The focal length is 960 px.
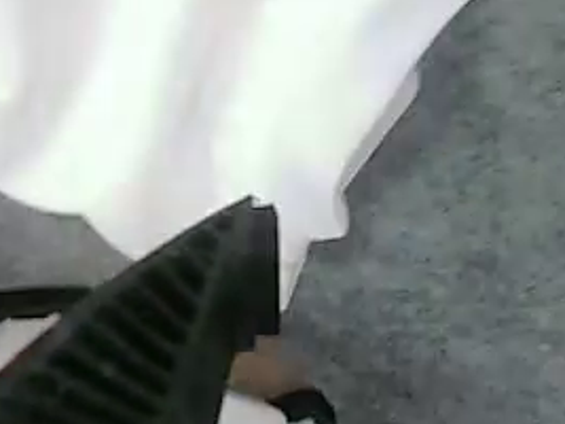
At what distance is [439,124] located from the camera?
0.203 metres

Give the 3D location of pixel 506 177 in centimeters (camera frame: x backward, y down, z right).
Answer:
(-21.0, -0.8, 4.9)

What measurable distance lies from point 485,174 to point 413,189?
17mm

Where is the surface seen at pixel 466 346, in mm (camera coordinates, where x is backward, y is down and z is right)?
(-250, 34, 47)

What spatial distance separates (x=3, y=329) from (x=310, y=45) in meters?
0.120

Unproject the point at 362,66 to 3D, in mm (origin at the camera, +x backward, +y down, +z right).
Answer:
(-195, -30, 16)

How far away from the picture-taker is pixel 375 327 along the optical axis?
0.819 ft

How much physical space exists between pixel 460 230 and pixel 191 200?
6.3cm

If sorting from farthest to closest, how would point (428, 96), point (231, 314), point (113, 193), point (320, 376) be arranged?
point (320, 376)
point (113, 193)
point (428, 96)
point (231, 314)

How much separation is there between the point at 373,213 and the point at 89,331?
0.126m

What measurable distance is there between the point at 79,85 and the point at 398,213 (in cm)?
7.7

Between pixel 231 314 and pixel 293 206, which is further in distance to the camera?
pixel 293 206

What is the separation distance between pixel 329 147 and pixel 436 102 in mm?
27

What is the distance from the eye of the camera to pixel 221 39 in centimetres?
19.5

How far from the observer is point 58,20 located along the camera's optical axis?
7.76 inches

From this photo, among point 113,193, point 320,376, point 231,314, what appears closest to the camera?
point 231,314

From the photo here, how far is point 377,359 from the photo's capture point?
0.845 ft

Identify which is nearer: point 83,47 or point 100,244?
point 83,47

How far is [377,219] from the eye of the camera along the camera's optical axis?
22.4cm

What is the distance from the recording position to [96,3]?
19.3 cm

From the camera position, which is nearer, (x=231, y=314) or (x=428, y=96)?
(x=231, y=314)

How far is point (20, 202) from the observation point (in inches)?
9.26

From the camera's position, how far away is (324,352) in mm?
259
